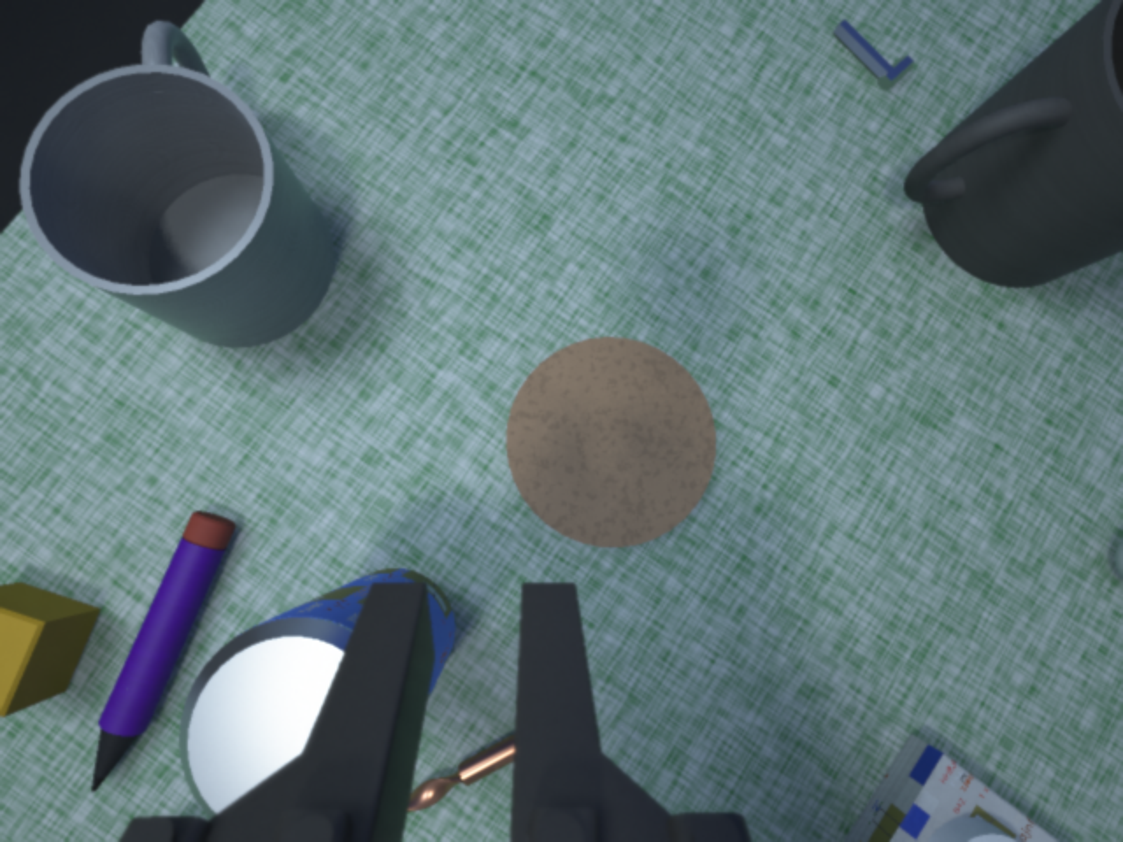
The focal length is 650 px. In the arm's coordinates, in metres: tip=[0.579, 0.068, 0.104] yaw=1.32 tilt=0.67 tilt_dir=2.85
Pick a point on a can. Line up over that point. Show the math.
Can: at (279, 688)
Where the gripper would land if lowered straight down: (506, 543)
Offset right in the picture ≈ -0.050 m
Offset up in the picture ≈ -0.026 m
Picture right, in the arm's axes = (cos(yaw), sin(yaw)) = (cos(1.32), sin(1.32)) = (0.248, 0.969)
Picture up, in the arm's axes = (-sin(yaw), cos(yaw)) = (-0.969, 0.248)
Move = offset right × picture right + offset up × picture up = -0.050 × (0.248, 0.969) + (-0.026) × (-0.969, 0.248) = (0.013, -0.055) m
Goal = tip + move = (0.579, 0.068) + (0.013, -0.055) = (0.592, 0.013) m
Distance to move = √(0.013² + (-0.055)²) = 0.057 m
Already lined up (within 0.02 m)? 0.057 ≥ 0.02, so no
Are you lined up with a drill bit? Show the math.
Drill bit: at (464, 774)
Where the gripper would land if lowered straight down: (506, 543)
Offset right in the picture ≈ -0.015 m
Offset up in the picture ≈ -0.094 m
Picture right, in the arm's axes = (cos(yaw), sin(yaw)) = (cos(1.32), sin(1.32)) = (0.248, 0.969)
Picture up, in the arm's axes = (-sin(yaw), cos(yaw)) = (-0.969, 0.248)
Move = offset right × picture right + offset up × picture up = -0.015 × (0.248, 0.969) + (-0.094) × (-0.969, 0.248) = (0.087, -0.038) m
Goal = tip + move = (0.579, 0.068) + (0.087, -0.038) = (0.666, 0.030) m
Distance to move = √(0.087² + (-0.038)²) = 0.095 m
Lined up (within 0.02 m)? 0.095 ≥ 0.02, so no
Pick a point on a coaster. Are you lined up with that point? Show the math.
Coaster: at (611, 442)
Where the gripper would land if lowered straight down: (506, 543)
Offset right in the picture ≈ 0.047 m
Offset up in the picture ≈ 0.046 m
Picture right, in the arm's axes = (cos(yaw), sin(yaw)) = (cos(1.32), sin(1.32)) = (0.248, 0.969)
Picture up, in the arm's axes = (-sin(yaw), cos(yaw)) = (-0.969, 0.248)
Move = offset right × picture right + offset up × picture up = 0.047 × (0.248, 0.969) + 0.046 × (-0.969, 0.248) = (-0.033, 0.057) m
Goal = tip + move = (0.579, 0.068) + (-0.033, 0.057) = (0.546, 0.125) m
Distance to move = √((-0.033)² + 0.057²) = 0.066 m
Lined up (within 0.02 m)? 0.066 ≥ 0.02, so no
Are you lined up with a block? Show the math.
Block: at (39, 644)
Where the gripper would land if lowered straight down: (506, 543)
Offset right in the picture ≈ -0.174 m
Offset up in the picture ≈ -0.036 m
Picture right, in the arm's axes = (cos(yaw), sin(yaw)) = (cos(1.32), sin(1.32)) = (0.248, 0.969)
Picture up, in the arm's axes = (-sin(yaw), cos(yaw)) = (-0.969, 0.248)
Move = offset right × picture right + offset up × picture up = -0.174 × (0.248, 0.969) + (-0.036) × (-0.969, 0.248) = (-0.008, -0.178) m
Goal = tip + move = (0.579, 0.068) + (-0.008, -0.178) = (0.571, -0.110) m
Distance to move = √((-0.008)² + (-0.178)²) = 0.178 m
Lined up (within 0.02 m)? 0.178 ≥ 0.02, so no
